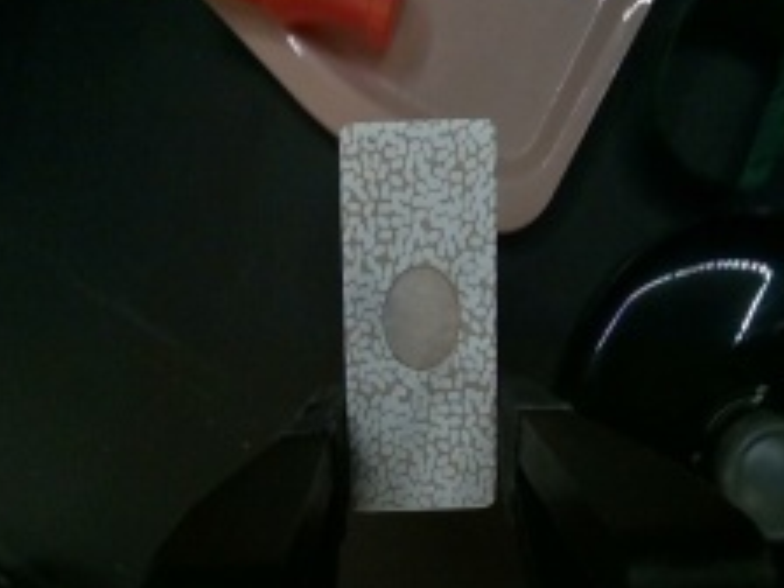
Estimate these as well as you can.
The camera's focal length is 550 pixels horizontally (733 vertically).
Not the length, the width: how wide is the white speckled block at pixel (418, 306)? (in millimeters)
34
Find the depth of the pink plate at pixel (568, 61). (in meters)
0.176
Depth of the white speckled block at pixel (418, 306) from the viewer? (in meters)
0.122
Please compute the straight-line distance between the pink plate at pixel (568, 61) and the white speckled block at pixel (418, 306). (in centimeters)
9.6
